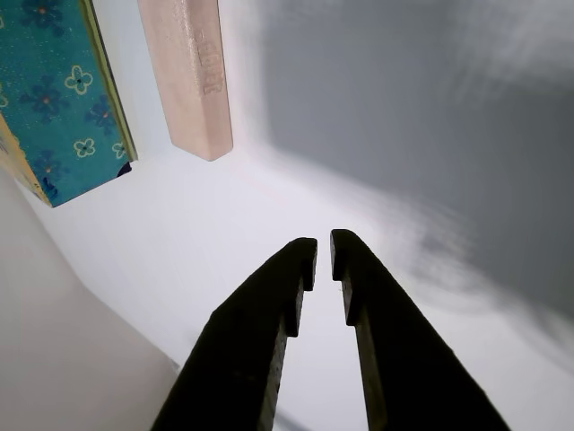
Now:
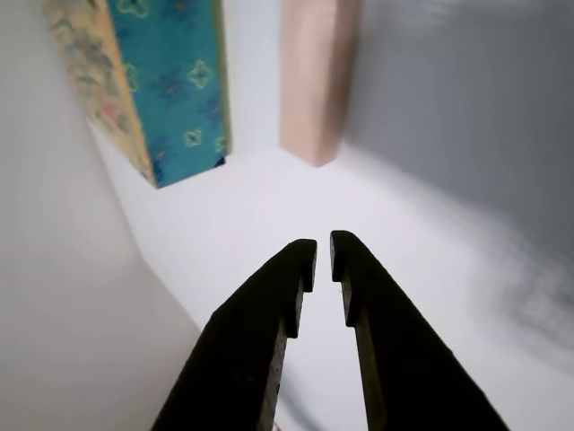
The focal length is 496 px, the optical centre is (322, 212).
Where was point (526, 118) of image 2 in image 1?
[381, 95]
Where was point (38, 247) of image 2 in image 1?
out of view
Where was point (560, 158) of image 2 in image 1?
[422, 131]
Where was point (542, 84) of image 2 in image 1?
[394, 59]
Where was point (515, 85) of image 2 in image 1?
[367, 64]
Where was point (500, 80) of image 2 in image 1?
[352, 60]
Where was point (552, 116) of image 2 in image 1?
[409, 89]
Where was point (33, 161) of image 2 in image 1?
out of view
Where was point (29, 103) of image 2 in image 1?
out of view
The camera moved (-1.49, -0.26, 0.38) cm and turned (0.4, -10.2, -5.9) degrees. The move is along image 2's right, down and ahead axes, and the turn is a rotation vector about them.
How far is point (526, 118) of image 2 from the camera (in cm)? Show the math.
In image 1: (381, 95)
Lens distortion: too large to triangulate
Depth by eye: about 13.5 cm
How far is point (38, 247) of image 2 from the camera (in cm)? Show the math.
In image 1: out of view, so can't triangulate
Depth by eye: about 65.0 cm
